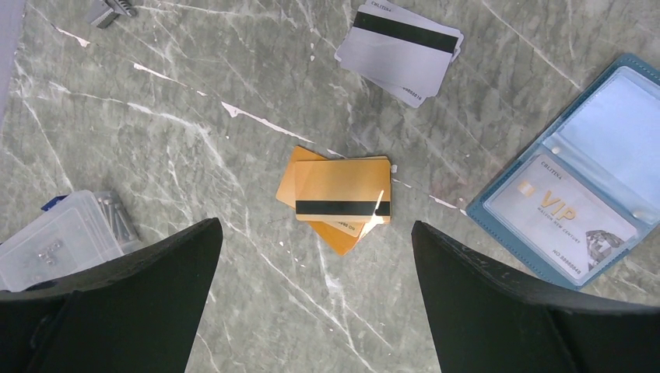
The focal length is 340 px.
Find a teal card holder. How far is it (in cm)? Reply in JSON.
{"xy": [592, 179], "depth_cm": 24.4}
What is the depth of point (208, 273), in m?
0.136
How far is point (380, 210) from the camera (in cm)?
29.1
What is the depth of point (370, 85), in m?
0.288
